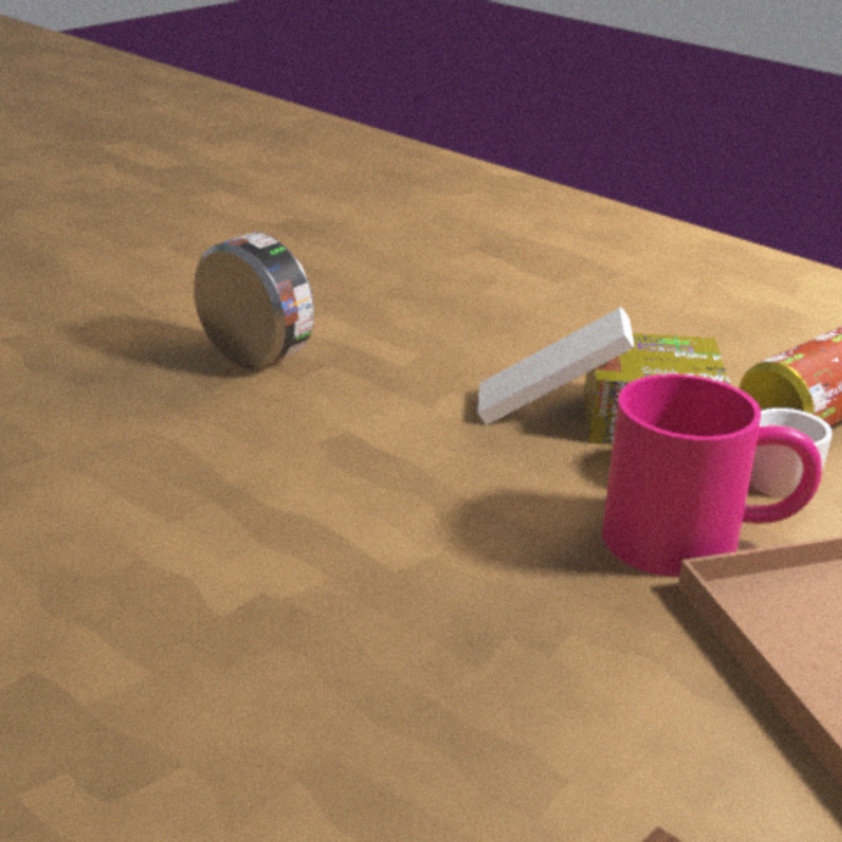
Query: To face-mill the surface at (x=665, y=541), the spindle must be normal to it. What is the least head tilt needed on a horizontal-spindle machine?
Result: 0 degrees.
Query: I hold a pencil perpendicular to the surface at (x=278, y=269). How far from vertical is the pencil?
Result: 41 degrees.
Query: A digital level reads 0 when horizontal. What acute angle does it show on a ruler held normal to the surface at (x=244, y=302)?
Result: 0 degrees.
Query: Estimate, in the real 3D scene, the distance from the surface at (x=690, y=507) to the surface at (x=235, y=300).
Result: 34 cm.
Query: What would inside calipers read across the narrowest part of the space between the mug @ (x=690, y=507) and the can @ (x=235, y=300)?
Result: 24 cm.
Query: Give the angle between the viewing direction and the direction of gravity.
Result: 61 degrees.
